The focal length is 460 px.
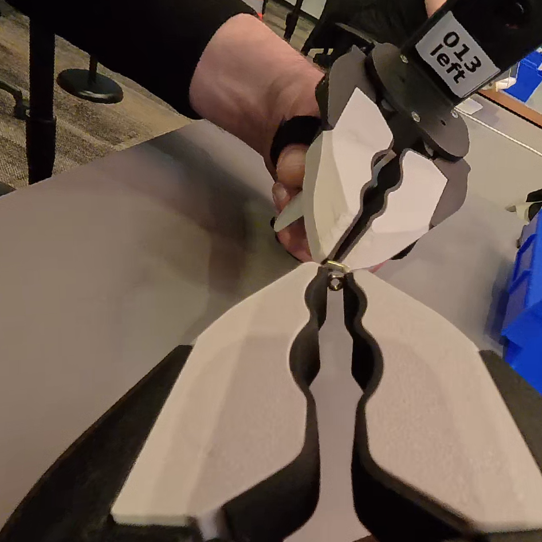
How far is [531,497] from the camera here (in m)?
0.060

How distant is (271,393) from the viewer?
3.31 inches

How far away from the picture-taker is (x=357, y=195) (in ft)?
0.582

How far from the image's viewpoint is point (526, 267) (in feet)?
1.073

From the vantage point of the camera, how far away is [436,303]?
1.057 feet

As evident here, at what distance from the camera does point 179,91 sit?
0.344m

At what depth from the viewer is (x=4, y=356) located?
19.7 centimetres

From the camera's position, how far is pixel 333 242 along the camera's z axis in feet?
0.554

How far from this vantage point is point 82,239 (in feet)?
0.862
